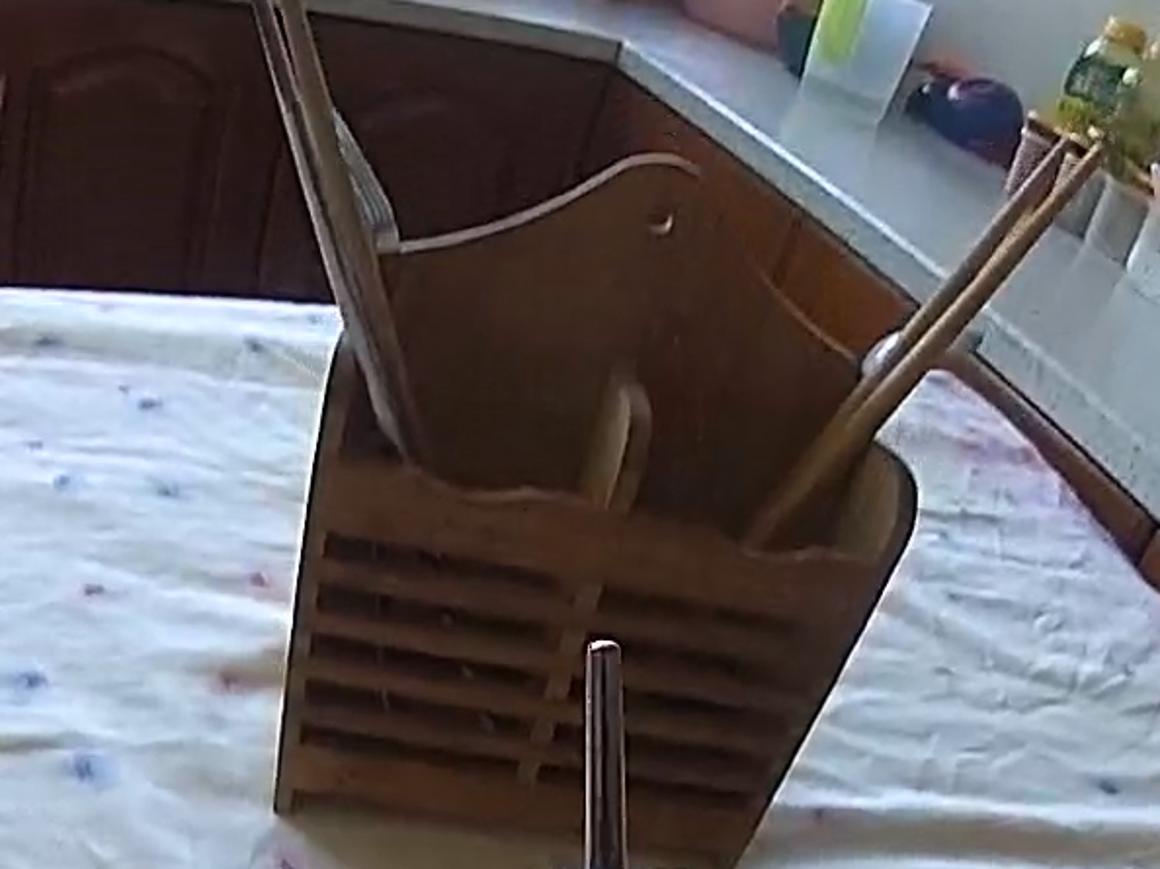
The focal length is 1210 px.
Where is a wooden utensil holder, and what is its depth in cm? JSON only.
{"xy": [448, 612], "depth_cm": 29.6}
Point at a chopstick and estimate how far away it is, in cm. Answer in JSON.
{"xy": [936, 329], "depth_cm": 30.3}
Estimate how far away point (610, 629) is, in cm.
30.2
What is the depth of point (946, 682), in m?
0.479
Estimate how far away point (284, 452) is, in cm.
47.5
